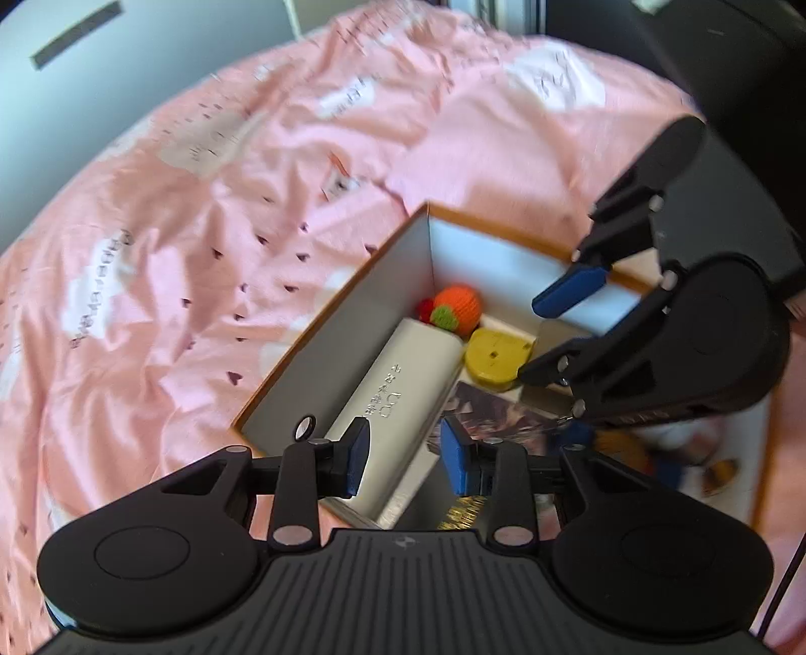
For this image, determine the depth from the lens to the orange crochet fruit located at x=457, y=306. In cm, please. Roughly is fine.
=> 31 centimetres
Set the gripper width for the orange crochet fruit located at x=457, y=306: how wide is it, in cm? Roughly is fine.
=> 4 centimetres
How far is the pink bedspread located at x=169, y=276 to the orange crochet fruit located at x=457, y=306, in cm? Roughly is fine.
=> 32 centimetres
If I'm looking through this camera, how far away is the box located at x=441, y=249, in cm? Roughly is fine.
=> 31 centimetres
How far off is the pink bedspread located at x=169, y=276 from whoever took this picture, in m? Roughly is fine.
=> 0.36 metres
